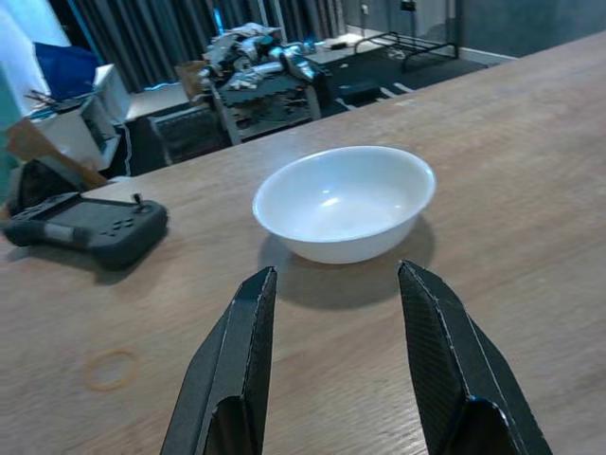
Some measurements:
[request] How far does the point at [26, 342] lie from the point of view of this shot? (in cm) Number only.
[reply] 32.4
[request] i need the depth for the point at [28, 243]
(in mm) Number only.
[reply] 441
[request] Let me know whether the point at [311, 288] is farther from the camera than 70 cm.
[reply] No.
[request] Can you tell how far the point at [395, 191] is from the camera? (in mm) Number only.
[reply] 358
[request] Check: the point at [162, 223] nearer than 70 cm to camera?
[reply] Yes.
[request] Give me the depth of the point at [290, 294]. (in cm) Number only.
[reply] 30.5
